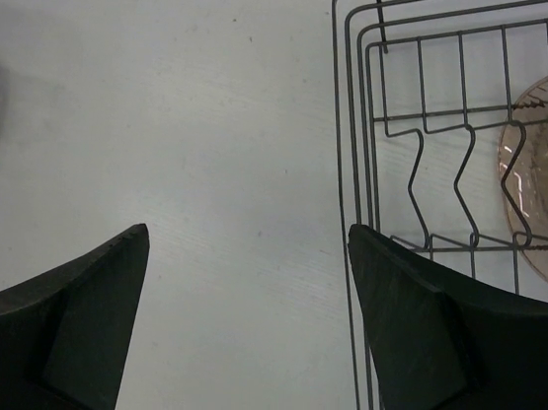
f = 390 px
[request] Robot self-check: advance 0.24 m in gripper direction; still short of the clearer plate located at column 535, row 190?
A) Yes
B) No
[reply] B
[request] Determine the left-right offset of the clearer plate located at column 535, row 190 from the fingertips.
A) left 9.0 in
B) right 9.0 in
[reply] B
